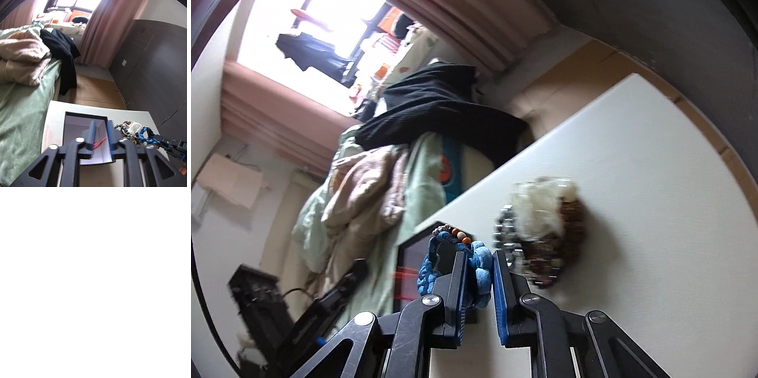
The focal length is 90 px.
Question: Which is more close to camera, the dark wall at pixel (165, 72) or the open black box at pixel (84, 115)?
Answer: open black box

Question: need distance the dark wall at pixel (165, 72) to the open black box at pixel (84, 115)
[cm] Digits only.
Answer: 80.9

Question: The surface at (43, 36) — depth (cm)? Digits only.
Answer: 39.4

Question: Find the distance between the surface at (134, 78) and the camera. [cm] Digits only.
Answer: 101.0

Question: What's the distance to the surface at (159, 133) from the camera position (cm)? Digits only.
Answer: 53.7

Question: In terms of depth, which comes first from the camera: the surface at (118, 140) or the surface at (36, 93)?
Answer: surface at (118, 140)

